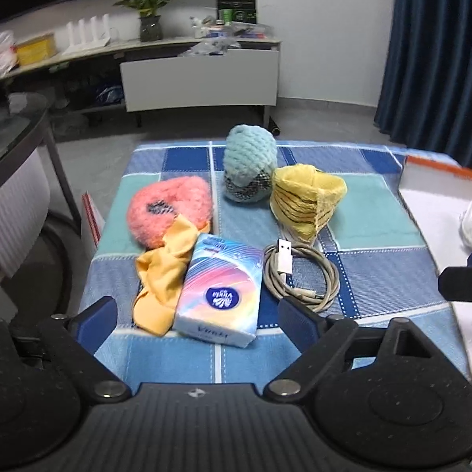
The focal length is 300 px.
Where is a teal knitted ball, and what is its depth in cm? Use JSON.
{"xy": [249, 160], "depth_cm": 26.9}
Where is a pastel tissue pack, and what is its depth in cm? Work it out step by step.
Position in the image: (218, 291)
Endpoints: (184, 281), (259, 302)
Apparent span = sqrt((259 - 184)^2 + (302 - 281)^2) = 78 px
Actual span ≈ 5.2 cm
Distance from the camera = focal length * actual span / apparent span = 300 * 5.2 / 78 = 20.0 cm
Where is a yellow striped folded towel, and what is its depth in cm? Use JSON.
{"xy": [307, 200], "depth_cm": 22.9}
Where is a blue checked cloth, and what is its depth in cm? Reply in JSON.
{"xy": [378, 216], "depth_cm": 29.1}
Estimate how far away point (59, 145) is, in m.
1.344
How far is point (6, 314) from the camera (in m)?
0.367
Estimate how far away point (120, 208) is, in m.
0.316
